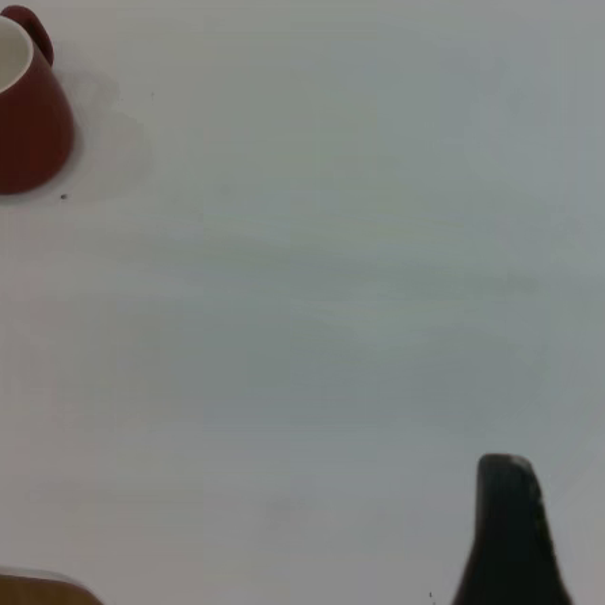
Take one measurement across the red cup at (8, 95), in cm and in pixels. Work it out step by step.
Actual size ≈ 12.3 cm
Edge pixels: (8, 7), (8, 193)
Size in the image = 193 − 7 = 186 px
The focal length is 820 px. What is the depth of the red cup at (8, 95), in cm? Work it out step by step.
Depth = focal length × actual size ÷ size in the image = 820 × 12.3 ÷ 186 = 54.2 cm
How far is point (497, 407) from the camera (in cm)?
49.8
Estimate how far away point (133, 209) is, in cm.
56.1
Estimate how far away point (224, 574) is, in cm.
44.6
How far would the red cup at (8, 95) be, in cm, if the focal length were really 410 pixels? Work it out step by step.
Depth = focal length × actual size ÷ size in the image = 410 × 12.3 ÷ 186 = 27.1 cm
